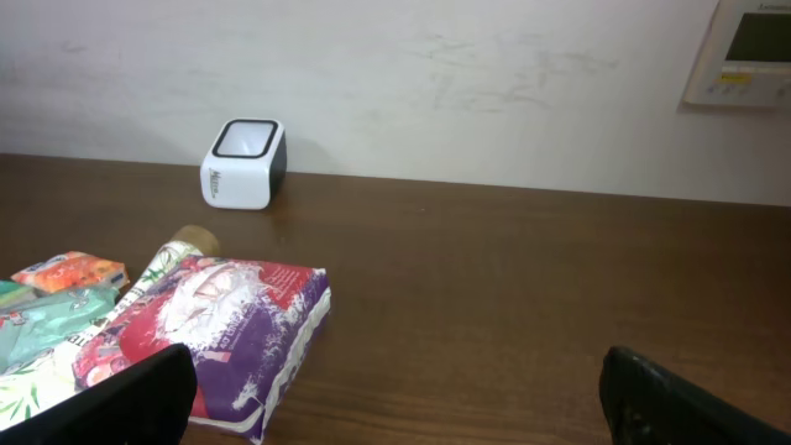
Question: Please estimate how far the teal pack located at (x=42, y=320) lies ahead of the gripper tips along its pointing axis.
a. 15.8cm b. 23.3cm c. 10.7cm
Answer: a

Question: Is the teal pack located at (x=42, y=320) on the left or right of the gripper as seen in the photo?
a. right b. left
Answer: b

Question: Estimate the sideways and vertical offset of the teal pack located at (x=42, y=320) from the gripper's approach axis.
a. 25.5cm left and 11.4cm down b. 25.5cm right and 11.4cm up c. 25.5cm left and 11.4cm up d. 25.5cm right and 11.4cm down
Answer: a

